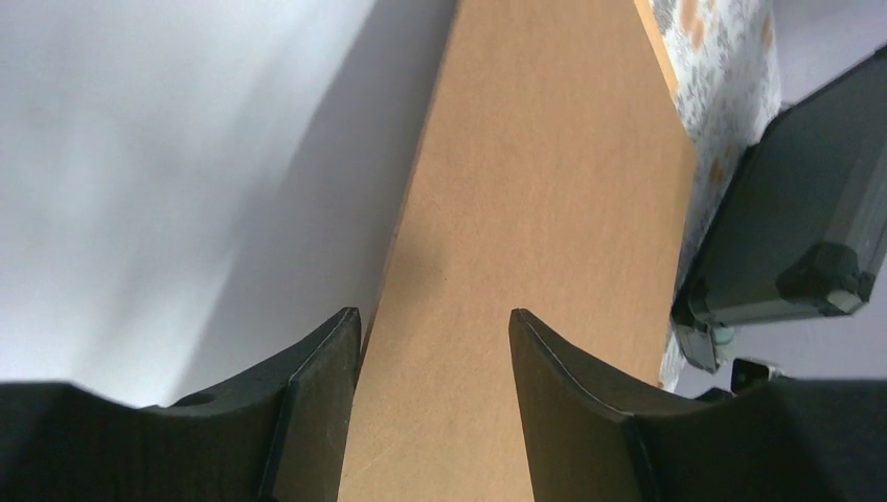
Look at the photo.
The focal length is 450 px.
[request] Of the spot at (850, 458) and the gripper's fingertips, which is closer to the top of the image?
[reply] The gripper's fingertips.
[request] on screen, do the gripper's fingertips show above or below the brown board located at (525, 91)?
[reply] Below.
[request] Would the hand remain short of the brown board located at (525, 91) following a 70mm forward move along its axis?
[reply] Yes.
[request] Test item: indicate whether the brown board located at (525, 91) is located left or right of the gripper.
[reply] Right.
